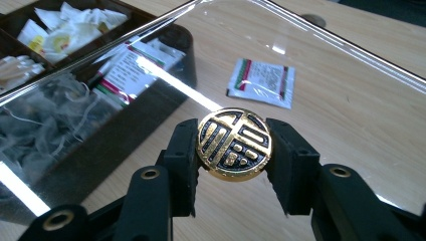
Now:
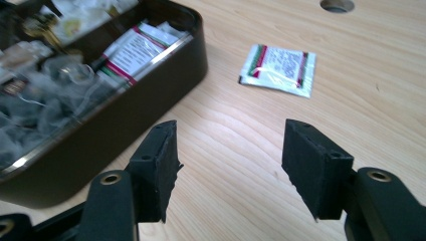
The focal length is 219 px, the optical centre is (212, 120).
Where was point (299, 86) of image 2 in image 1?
[281, 98]
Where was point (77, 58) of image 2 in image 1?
[71, 76]
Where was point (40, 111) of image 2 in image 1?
[37, 130]
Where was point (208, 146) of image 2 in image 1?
hidden
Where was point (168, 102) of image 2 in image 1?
[161, 116]
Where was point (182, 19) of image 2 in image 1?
[172, 35]
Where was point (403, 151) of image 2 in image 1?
[370, 155]
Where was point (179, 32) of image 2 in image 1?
[169, 48]
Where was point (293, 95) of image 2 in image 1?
[276, 107]
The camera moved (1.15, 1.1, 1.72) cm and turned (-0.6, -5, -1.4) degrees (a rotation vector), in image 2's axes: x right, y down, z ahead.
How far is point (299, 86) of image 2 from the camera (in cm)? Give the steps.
Match in image 1: (281, 98)
Lens distortion: small
Corrected for the turn = (281, 98) rotated by (0.6, 5, 1.4) degrees = (303, 97)
Shift in y = 97 - 86 = 11 px
Pixels from centre = 97 - 120 = -23 px
Depth = (focal length * move down - pixels from centre * move ahead) / shift = (219 * 1.1 - (-23) * 1.72) / 11 = (240.9 - (-39.56)) / 11 = 280.46 / 11 = 25.5 cm
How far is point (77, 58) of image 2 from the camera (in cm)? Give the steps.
Match in image 1: (71, 76)
Lens distortion: small
Corrected for the turn = (71, 76) rotated by (0.6, 5, 1.4) degrees = (97, 73)
Shift in x = 97 - 77 = 20 px
Pixels from centre = 97 - 212 = -115 px
Depth = (focal length * move right - pixels from centre * move ahead) / shift = (219 * 1.15 - (-115) * 1.72) / 20 = (251.85 - (-197.8)) / 20 = 449.65 / 20 = 22.5 cm
